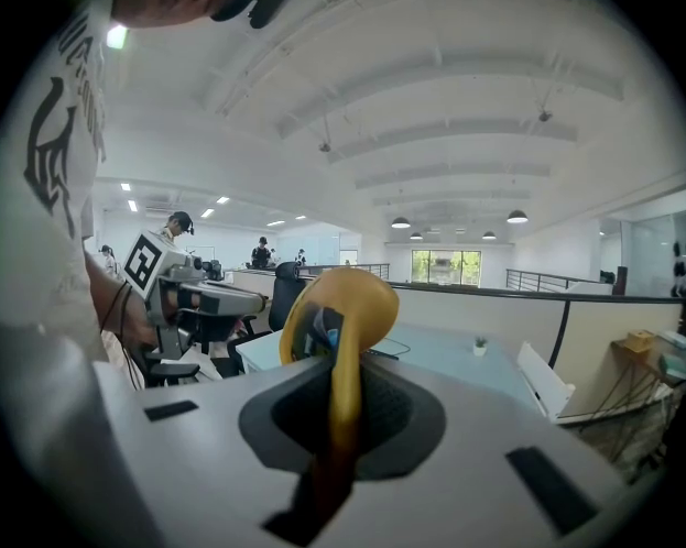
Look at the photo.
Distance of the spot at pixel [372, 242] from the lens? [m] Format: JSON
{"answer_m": 6.474}
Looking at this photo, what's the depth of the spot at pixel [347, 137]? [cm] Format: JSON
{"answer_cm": 284.7}
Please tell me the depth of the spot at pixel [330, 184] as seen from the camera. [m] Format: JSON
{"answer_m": 4.089}
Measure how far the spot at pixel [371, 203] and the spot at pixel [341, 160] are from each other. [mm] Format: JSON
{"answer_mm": 2502}
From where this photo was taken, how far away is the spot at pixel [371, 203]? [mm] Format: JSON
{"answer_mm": 5792}
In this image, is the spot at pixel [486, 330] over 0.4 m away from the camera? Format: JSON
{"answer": true}
